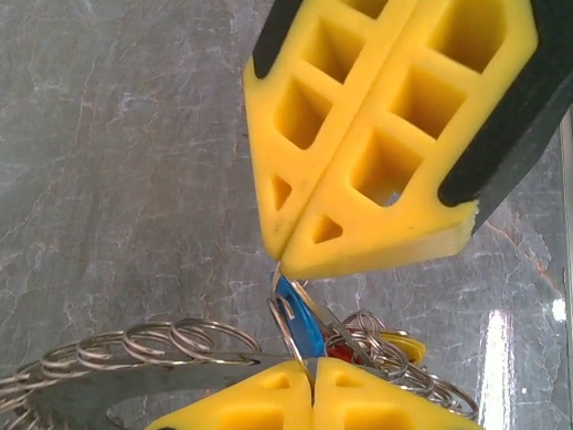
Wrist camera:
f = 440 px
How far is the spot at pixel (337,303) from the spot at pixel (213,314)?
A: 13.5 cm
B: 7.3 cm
B
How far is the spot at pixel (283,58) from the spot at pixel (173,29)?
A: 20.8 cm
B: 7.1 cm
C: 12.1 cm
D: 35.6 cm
D
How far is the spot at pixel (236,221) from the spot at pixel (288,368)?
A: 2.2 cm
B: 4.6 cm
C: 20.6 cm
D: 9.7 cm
C
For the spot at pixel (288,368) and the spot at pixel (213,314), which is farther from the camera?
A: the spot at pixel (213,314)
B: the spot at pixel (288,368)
A
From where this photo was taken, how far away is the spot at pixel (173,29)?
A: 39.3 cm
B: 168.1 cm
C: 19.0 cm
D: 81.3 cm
A
